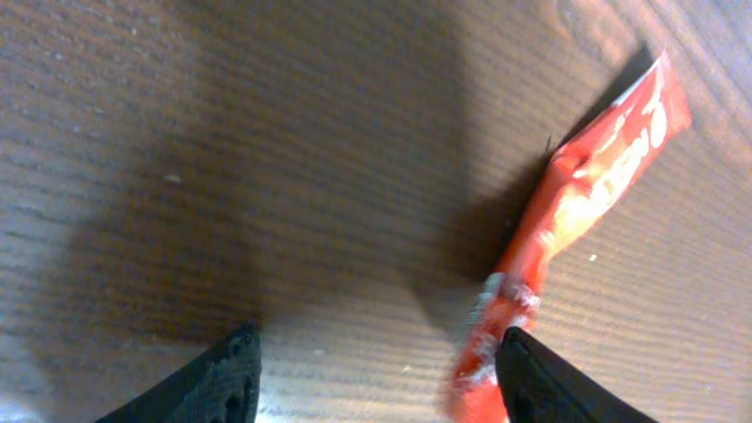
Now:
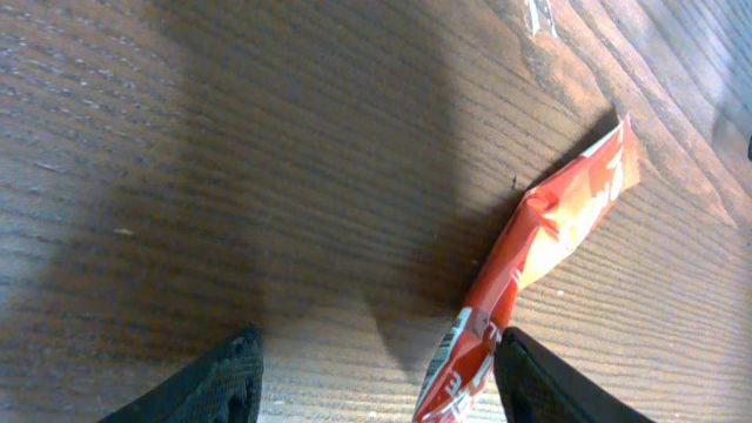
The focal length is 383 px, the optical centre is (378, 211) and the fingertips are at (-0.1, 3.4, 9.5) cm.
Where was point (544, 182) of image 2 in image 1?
[573, 139]
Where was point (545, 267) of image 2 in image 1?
[580, 228]
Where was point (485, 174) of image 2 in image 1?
[520, 133]
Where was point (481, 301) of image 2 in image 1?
[510, 265]
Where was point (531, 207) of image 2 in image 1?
[560, 166]
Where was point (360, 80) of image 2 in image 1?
[397, 32]
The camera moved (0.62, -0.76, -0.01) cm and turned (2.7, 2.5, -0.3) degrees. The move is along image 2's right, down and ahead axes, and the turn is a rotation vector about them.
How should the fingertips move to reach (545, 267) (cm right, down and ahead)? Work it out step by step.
Same point in image 1: (580, 228)
Lens distortion: small
With the camera's turn undone = (580, 228) rotated by (-2.7, -2.5, 0.3) degrees = (560, 247)
Shift in y = 247 − 267 = -20 px
Pixels from centre = 247 − 211 = 36 px
Depth = (focal length × move down − pixels from centre × move ahead) ÷ shift = (383 × (-0.76) − 36 × (-0.01)) ÷ (-20) = (-291.08 − (-0.36)) ÷ (-20) = -290.72 ÷ (-20) = 14.5 cm
Right of the camera = (x − centre x) × depth ÷ focal length = (545 − 378) × 14.5 ÷ 383 = 6.3 cm
Down from the camera = (y − centre y) × depth ÷ focal length = (267 − 211) × 14.5 ÷ 383 = 2.1 cm
Offset = (right, down, depth) − fingertips = (6.3, 2.1, 14.5) − (-0.1, 3.4, 9.5) = (6.4, -1.3, 5.0) cm
Between the fingers? no
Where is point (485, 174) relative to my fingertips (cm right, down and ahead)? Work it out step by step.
Same point in image 1: (520, 133)
Lens distortion: small
With the camera's turn undone = (520, 133) rotated by (-2.7, -2.5, 0.3) degrees = (501, 153)
Shift in y = 153 − 174 = -21 px
Pixels from centre = 153 − 211 = -58 px
Depth = (focal length × move down − pixels from centre × move ahead) ÷ shift = (383 × (-0.76) − (-58) × (-0.01)) ÷ (-21) = (-291.08 − 0.58) ÷ (-21) = -291.66 ÷ (-21) = 13.9 cm
Right of the camera = (x − centre x) × depth ÷ focal length = (485 − 378) × 13.9 ÷ 383 = 3.9 cm
Down from the camera = (y − centre y) × depth ÷ focal length = (174 − 211) × 13.9 ÷ 383 = -1.3 cm
Offset = (right, down, depth) − fingertips = (3.9, -1.3, 13.9) − (-0.1, 3.4, 9.5) = (4.0, -4.7, 4.4) cm
Between the fingers? no
